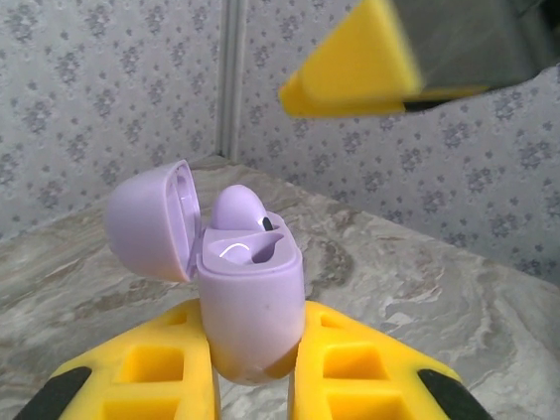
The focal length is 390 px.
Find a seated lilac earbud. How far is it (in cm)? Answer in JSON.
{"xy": [238, 209], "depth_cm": 9.1}
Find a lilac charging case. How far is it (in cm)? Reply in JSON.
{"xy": [245, 268], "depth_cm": 6.9}
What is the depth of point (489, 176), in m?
0.645
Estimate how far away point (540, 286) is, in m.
0.567
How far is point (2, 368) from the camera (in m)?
0.385
